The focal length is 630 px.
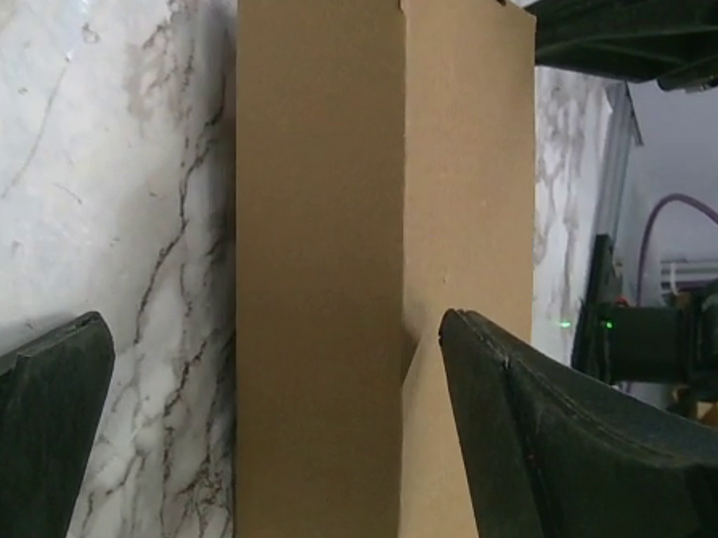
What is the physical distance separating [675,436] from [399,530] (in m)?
0.092

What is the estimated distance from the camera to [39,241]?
0.447 ft

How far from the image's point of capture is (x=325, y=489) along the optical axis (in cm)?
16.4

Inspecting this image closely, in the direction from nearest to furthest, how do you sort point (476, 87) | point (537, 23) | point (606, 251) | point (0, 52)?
1. point (0, 52)
2. point (476, 87)
3. point (537, 23)
4. point (606, 251)

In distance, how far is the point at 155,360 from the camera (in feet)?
0.534

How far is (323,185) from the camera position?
0.512 feet

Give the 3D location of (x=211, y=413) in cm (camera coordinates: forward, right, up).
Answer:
(17.9, -4.3, -4.1)

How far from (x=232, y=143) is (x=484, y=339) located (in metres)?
0.105

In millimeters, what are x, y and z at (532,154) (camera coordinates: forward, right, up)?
(216, 58, 38)

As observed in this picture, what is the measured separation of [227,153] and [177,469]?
0.302 feet

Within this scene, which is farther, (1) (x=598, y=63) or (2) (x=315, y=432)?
(1) (x=598, y=63)

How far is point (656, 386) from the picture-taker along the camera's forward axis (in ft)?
1.933

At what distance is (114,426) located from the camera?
0.152 meters

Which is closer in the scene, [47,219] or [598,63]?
[47,219]

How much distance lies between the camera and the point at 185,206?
6.82 inches

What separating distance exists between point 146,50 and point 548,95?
1.247 ft

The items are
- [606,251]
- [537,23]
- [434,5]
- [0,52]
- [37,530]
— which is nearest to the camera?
[37,530]

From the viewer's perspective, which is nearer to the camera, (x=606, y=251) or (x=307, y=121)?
(x=307, y=121)

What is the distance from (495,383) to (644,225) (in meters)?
0.729

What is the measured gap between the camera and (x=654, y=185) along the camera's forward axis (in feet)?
2.595

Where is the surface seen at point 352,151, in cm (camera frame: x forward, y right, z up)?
(15.2, -0.2, 2.8)

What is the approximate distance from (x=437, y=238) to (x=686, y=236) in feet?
2.533

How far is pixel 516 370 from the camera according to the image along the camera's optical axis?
0.107 meters
